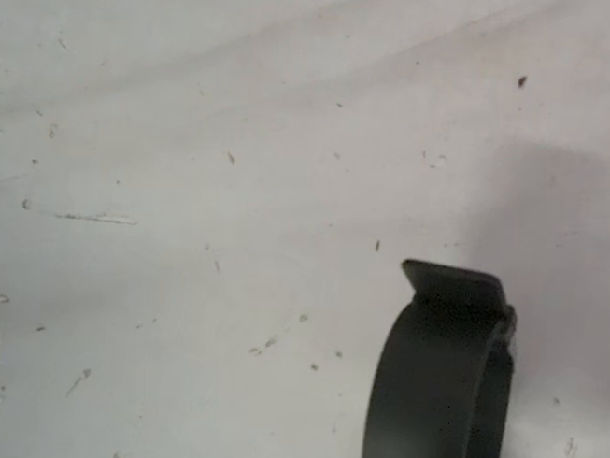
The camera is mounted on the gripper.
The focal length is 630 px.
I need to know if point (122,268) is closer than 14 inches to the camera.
yes
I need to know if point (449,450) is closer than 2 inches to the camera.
no
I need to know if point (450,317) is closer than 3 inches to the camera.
no
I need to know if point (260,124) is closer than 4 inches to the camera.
no
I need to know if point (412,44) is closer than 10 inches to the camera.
yes
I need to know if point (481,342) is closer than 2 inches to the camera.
no
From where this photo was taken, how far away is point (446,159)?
6.4 inches
